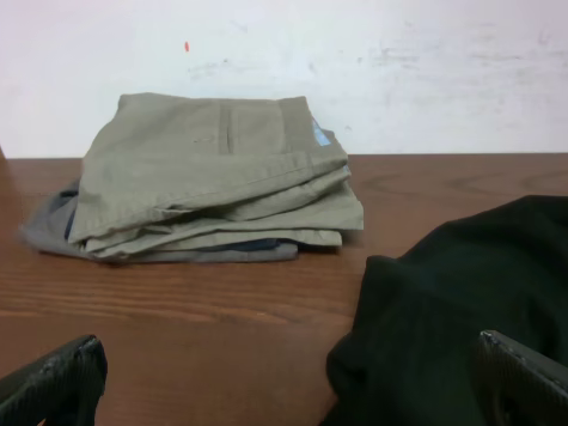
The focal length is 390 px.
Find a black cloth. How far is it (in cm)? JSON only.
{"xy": [544, 269], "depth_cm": 26.0}
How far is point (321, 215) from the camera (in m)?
0.38
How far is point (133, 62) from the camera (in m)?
0.56
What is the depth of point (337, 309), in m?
0.34
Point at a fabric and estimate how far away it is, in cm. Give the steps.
Pixel: (212, 172)
Opposite edges: (82, 178), (345, 163)
Span in pixels = sqrt((345 - 82)**2 + (178 - 163)**2) = 263 px
Real span ~ 25.7 cm
Distance from the camera = focal length * real span / span in pixels = 390 * 25.7 / 263 = 38.1 cm
